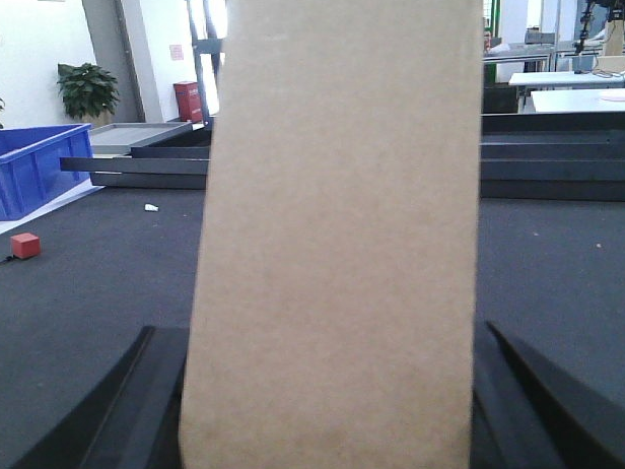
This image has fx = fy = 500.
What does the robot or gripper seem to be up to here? It seems to be holding or closing in on a plain tan object over a dark work surface, though the exact task isn't clear.
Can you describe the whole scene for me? A large, plain tan object fills the middle of the view, with dark shapes at its lower sides, above a dark grey surface. A blue bin and a small red block are off to the left, and a dark raised edge runs across the back. Beyond that is a bright indoor room with a green plant, a red item and white tables.
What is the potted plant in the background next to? The leafy green plant is next to a tall grey and white panel or pillar at the back left.
distance from camera to the spot at (80, 296) in centimetres? Answer in a sentence. Seen from the camera, the spot at (80, 296) lies at a depth of 79.0 centimetres.
